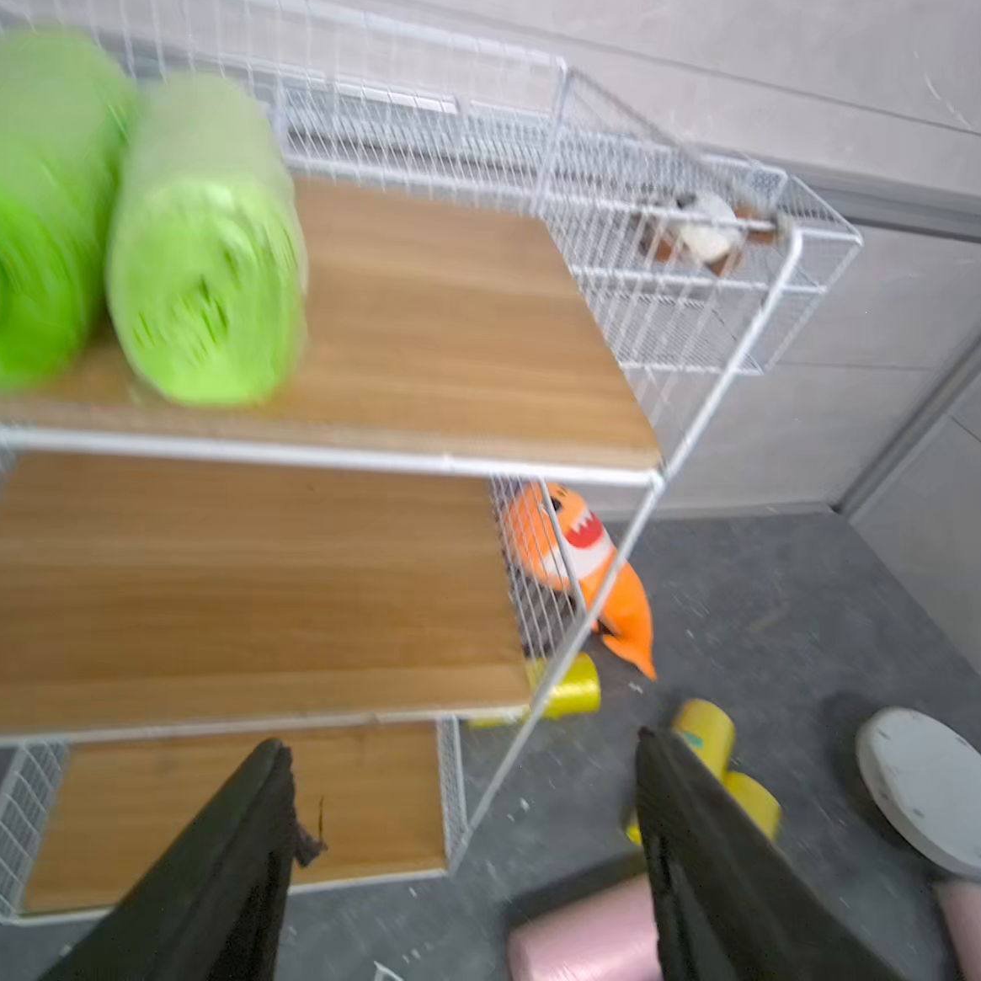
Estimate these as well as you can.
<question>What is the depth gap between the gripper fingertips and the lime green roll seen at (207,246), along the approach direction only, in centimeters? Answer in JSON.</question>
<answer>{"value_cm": 7.4}</answer>
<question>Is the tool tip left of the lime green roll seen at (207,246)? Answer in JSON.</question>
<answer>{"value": false}</answer>
